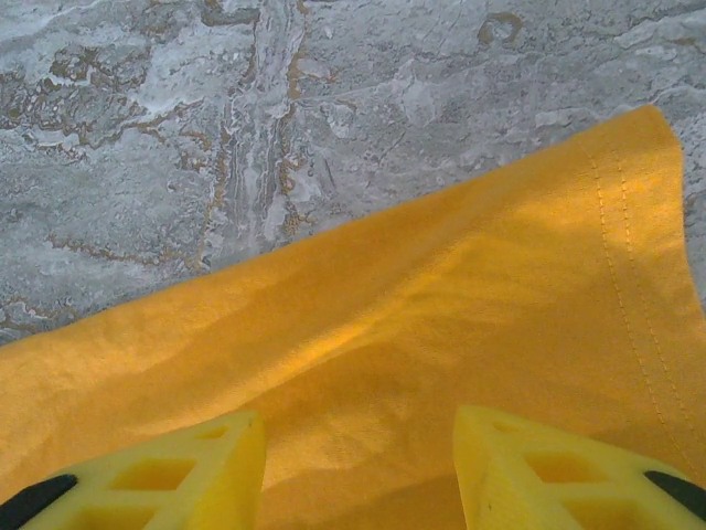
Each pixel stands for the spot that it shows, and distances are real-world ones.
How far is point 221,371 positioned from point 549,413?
0.372ft

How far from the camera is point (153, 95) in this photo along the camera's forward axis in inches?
6.90

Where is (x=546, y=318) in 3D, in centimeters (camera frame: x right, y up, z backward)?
(6.2, -1.7, -13.8)

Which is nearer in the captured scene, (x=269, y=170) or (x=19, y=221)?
(x=269, y=170)

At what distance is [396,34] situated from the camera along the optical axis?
15.4cm

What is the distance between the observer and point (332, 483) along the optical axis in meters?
0.15

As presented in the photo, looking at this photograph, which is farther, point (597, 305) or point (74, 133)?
point (74, 133)

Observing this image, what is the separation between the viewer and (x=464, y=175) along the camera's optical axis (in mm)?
148

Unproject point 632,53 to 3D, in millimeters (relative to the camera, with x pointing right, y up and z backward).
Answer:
(90, 68, -138)

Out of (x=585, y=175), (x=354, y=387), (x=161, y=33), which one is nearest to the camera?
(x=585, y=175)

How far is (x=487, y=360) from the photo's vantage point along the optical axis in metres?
0.14

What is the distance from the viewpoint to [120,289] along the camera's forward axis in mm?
176

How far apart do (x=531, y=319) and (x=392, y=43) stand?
0.355ft

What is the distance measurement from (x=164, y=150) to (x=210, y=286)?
0.06m

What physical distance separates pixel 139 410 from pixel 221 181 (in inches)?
3.66

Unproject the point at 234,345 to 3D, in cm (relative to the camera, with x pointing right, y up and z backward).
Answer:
(-4.4, -2.9, -15.9)

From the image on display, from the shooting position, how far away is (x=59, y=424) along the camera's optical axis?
0.17 metres

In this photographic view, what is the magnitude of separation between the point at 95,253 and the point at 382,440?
13.9 centimetres

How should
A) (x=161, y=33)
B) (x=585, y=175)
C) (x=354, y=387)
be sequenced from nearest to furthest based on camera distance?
(x=585, y=175) < (x=354, y=387) < (x=161, y=33)

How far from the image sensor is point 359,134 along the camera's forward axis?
0.16 m

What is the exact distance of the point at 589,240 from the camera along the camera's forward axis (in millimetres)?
133

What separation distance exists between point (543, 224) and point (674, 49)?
7.0 cm

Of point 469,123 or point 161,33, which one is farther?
point 161,33
